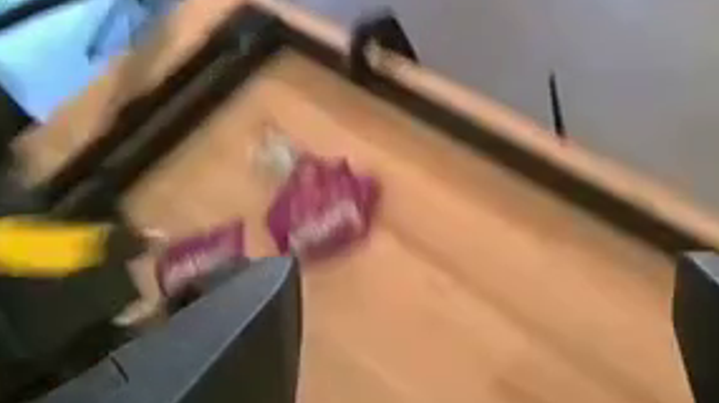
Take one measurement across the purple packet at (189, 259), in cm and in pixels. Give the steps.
True span ≈ 8.2 cm
Opposite edges: (157, 278), (242, 230)
Span in the image = √((242 − 157)² + (278 − 230)²) = 98 px
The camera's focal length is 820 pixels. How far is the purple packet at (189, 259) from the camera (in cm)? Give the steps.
Depth = focal length × true span ÷ span in the image = 820 × 8.2 ÷ 98 = 68.6 cm
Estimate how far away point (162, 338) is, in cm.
7.9
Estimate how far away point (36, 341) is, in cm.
32.2
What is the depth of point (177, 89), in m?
0.81
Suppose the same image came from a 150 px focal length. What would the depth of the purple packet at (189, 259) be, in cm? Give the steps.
Depth = focal length × true span ÷ span in the image = 150 × 8.2 ÷ 98 = 12.6 cm
